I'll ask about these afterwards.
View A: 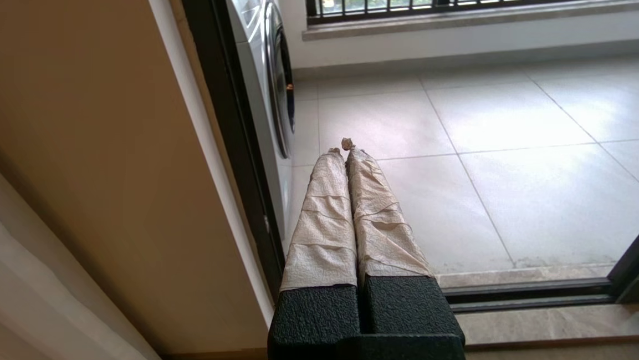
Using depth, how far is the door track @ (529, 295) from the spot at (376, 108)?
1089 mm

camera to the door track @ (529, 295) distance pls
1041 mm

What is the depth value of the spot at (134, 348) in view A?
785 mm

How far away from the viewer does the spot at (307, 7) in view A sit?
2032 mm

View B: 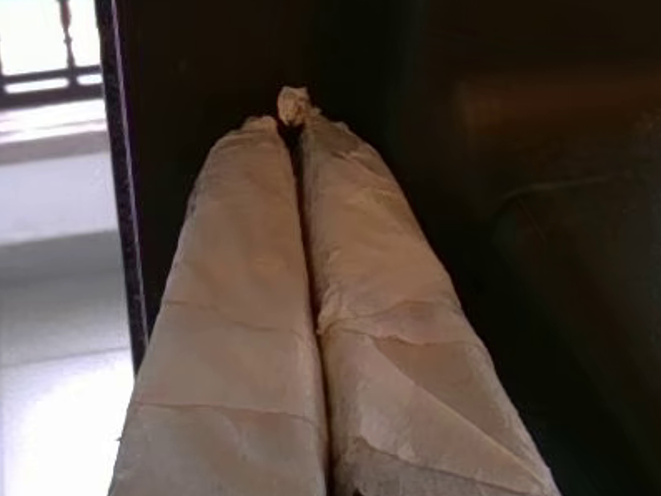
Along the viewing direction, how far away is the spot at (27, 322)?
1780 mm

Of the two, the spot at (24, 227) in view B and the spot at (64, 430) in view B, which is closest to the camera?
the spot at (64, 430) in view B

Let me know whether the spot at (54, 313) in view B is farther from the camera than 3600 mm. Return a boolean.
false

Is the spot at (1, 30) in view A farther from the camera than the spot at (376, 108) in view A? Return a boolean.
false

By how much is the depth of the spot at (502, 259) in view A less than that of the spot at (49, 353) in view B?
576 mm

